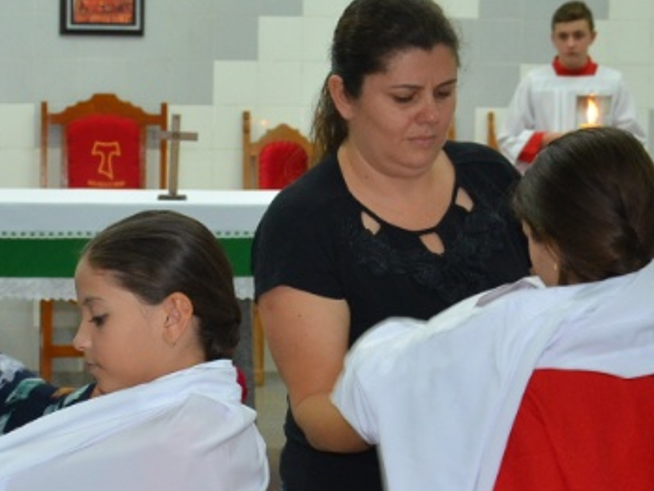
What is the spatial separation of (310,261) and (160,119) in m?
5.07

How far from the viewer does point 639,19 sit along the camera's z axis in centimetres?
755

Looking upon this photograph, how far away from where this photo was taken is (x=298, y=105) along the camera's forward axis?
7.29m

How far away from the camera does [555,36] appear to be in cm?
703

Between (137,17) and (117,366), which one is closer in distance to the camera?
(117,366)

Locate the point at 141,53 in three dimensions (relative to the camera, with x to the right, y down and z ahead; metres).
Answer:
(-0.87, -0.91, 7.15)

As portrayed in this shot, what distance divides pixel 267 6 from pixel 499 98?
1194 mm

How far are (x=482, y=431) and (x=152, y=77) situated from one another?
562cm

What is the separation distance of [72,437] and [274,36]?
5.72 m

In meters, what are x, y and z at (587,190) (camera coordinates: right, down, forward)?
(0.29, -0.06, 1.78)

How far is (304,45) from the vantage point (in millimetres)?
7282

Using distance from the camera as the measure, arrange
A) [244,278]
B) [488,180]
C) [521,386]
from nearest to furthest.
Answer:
[521,386] → [488,180] → [244,278]

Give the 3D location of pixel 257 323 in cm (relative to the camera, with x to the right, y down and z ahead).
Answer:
(-28, 32, 622)

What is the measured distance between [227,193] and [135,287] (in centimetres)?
353

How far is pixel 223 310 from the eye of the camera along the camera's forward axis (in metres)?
1.81

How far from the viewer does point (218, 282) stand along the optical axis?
181 centimetres

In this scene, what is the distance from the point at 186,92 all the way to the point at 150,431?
5.62 m

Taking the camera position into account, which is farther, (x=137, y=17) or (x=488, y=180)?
(x=137, y=17)

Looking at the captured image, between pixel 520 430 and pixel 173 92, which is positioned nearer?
pixel 520 430

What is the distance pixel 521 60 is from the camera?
745cm

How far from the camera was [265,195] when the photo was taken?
5241 millimetres

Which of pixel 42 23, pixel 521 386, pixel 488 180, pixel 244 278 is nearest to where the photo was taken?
pixel 521 386

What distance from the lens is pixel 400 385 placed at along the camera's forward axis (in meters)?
1.76
